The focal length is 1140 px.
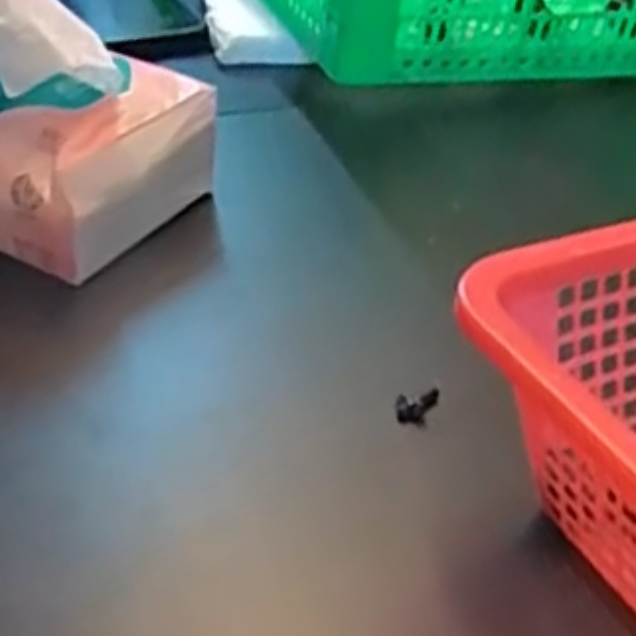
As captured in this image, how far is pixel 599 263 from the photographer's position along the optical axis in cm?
34.5

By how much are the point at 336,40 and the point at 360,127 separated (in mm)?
45

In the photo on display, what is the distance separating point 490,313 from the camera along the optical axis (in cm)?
32.1

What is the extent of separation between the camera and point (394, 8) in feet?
1.821

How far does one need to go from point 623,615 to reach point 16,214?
249 mm

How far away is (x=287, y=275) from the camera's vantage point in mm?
468

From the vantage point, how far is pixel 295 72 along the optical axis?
0.609 meters

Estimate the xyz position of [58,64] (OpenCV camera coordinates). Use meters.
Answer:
(-0.099, -0.097, 0.425)

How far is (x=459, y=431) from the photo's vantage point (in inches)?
15.48

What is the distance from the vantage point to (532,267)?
333mm

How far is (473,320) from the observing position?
32.1 centimetres

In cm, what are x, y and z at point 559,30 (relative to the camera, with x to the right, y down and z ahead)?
(12.6, -15.0, 59.6)

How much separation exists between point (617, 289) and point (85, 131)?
20.5 cm

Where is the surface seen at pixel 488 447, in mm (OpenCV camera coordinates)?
(57, 43, 390)

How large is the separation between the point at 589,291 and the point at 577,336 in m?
0.014

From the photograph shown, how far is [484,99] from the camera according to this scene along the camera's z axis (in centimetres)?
60.0

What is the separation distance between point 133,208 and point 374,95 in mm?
192
